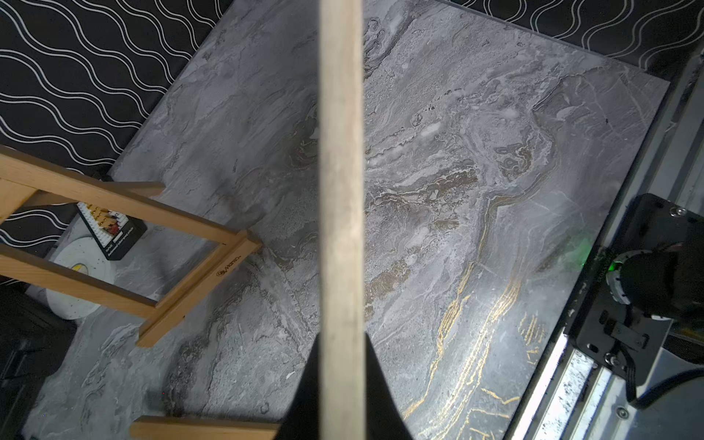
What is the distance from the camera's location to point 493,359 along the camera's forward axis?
0.298 metres

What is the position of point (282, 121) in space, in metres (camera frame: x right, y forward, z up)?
(-0.109, 0.415, 0.136)

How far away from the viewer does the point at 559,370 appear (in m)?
0.285

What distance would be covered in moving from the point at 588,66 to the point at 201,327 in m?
0.665

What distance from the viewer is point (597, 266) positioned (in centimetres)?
30.0

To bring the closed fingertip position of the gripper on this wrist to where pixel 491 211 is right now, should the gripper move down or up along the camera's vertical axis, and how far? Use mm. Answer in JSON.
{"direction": "up", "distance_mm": 45}

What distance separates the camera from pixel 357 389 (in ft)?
0.174

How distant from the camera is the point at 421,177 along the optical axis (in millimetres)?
357

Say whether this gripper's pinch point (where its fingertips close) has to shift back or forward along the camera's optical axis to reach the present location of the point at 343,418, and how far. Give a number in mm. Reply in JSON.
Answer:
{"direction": "back", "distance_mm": 43}

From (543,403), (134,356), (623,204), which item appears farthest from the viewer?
(134,356)

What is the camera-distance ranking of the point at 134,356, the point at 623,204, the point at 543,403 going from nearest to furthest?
1. the point at 543,403
2. the point at 623,204
3. the point at 134,356

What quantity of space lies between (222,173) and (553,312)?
0.501m

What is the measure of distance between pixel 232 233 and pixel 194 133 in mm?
220

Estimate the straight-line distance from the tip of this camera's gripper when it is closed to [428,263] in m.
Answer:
0.261

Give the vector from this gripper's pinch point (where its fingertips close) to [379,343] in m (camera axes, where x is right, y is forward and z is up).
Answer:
(0.042, 0.226, -0.114)

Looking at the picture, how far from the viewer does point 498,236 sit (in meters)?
0.325

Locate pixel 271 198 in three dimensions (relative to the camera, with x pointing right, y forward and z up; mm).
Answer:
(-119, 388, 13)

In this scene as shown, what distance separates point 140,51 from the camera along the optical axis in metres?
0.408

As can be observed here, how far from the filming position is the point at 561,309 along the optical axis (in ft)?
0.976

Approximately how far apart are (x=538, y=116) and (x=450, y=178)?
148mm

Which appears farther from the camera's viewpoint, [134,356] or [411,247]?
[134,356]

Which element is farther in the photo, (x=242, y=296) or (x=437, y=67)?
(x=437, y=67)

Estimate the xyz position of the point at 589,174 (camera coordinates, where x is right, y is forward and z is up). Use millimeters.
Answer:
(319, 323, 40)

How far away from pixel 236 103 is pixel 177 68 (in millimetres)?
146

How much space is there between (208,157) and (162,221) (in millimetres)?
176

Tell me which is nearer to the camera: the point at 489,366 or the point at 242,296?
the point at 489,366

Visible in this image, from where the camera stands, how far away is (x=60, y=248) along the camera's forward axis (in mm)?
428
